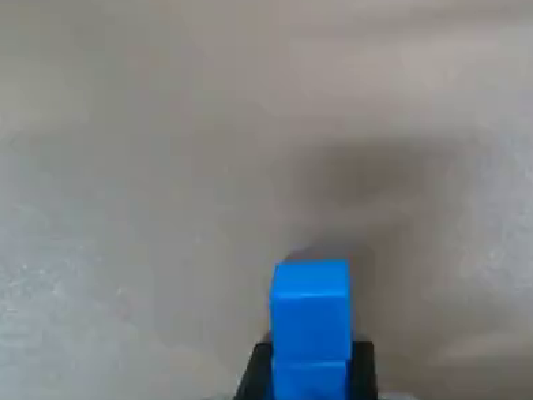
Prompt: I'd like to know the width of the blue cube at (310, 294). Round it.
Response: About 2 cm.

